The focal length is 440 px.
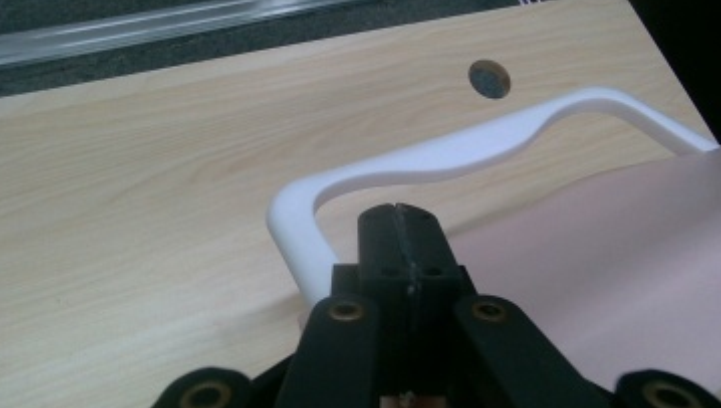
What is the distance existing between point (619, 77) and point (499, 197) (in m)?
0.24

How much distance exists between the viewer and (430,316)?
0.08 metres

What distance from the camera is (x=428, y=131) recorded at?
43.3 cm

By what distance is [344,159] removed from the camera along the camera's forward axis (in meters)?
0.40

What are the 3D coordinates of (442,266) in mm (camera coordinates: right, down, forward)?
(16, 12, 85)

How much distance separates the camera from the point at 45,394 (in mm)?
294

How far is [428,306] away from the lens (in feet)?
0.27

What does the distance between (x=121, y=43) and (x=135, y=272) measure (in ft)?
3.31

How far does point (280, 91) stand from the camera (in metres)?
0.41

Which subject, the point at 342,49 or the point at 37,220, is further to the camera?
the point at 342,49

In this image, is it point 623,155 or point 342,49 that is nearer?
point 342,49

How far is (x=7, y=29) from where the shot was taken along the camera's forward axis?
41.46 inches

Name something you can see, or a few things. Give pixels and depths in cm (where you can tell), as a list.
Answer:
- pink lid [629,274]
- white handle [448,153]
- table [107,191]: 34.8 cm

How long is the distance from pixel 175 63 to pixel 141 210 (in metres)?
0.92

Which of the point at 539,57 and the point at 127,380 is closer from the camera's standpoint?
the point at 127,380

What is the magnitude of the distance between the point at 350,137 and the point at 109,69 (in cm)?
96.4

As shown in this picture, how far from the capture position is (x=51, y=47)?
1058mm

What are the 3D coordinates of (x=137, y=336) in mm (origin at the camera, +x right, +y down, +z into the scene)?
(-167, 99, 318)
